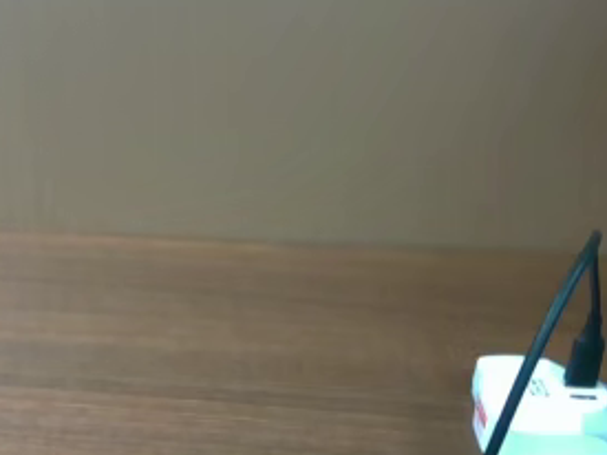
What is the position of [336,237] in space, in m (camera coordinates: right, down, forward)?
(0.029, 0.009, 0.644)

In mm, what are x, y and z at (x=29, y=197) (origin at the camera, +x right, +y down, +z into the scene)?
(-245, -27, 628)

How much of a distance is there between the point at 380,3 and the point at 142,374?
335mm

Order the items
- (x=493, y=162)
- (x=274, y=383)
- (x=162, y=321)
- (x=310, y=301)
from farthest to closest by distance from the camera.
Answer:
1. (x=493, y=162)
2. (x=310, y=301)
3. (x=162, y=321)
4. (x=274, y=383)

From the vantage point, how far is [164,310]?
0.516 metres

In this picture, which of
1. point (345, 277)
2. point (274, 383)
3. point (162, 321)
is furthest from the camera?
point (345, 277)

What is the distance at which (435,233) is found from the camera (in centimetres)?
64.3

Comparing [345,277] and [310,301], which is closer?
[310,301]

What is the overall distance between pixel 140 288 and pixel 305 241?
0.163m

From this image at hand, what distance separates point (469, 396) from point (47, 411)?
25.1 centimetres

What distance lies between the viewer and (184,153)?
61.3 centimetres

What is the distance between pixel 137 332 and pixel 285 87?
0.775ft

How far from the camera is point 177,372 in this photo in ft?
1.457

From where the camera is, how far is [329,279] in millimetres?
574

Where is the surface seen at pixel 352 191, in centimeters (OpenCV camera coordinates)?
(4.1, -3.1, 62.7)

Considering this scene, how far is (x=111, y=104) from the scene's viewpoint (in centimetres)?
59.7

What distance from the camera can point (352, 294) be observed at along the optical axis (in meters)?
0.552

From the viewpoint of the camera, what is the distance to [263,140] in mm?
609

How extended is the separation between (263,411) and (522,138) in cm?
33.7

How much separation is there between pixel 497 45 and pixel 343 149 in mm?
146

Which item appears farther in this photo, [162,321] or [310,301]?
[310,301]

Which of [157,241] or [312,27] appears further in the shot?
[157,241]

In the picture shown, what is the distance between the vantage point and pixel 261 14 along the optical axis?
570 millimetres
